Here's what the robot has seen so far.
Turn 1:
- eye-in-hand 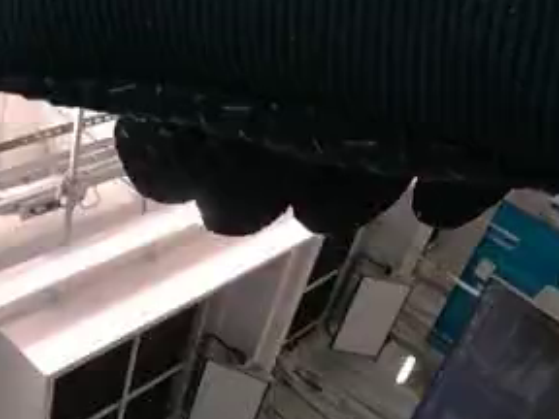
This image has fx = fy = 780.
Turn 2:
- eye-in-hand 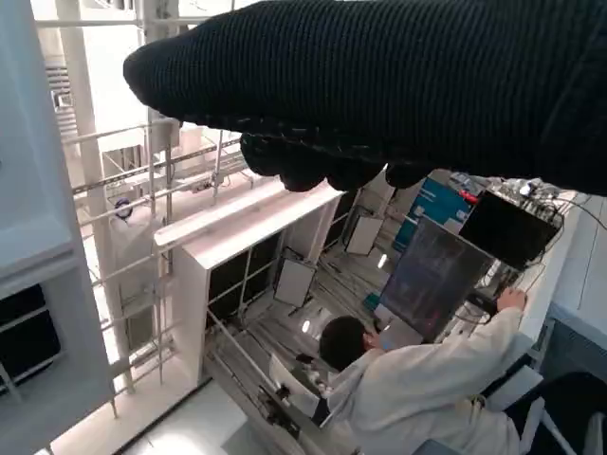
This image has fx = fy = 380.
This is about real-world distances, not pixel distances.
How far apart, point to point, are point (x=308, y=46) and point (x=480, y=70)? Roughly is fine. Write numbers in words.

three centimetres

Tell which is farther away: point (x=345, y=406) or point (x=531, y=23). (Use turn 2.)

point (x=345, y=406)

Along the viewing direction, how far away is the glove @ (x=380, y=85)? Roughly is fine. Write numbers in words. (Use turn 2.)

six centimetres

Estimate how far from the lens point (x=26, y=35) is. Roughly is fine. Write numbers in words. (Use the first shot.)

eight centimetres

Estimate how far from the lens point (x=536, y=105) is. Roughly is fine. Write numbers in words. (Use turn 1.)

six centimetres

